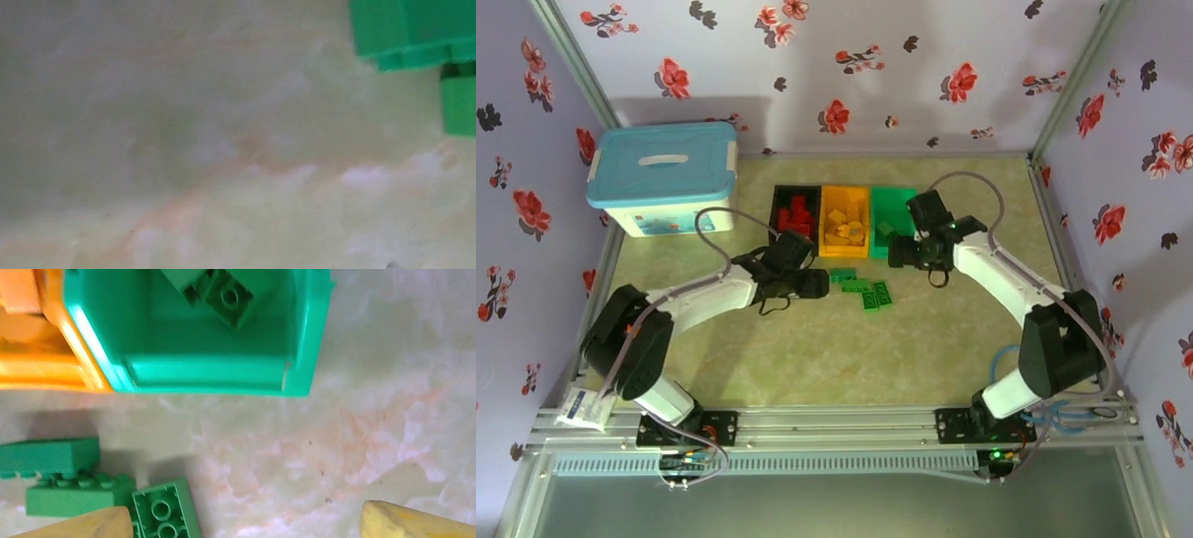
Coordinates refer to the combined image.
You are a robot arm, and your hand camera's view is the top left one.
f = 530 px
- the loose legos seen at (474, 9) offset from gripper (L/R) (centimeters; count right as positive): 4.9
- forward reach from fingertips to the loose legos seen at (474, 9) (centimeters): 6.6
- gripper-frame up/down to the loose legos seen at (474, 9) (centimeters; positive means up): 2.6
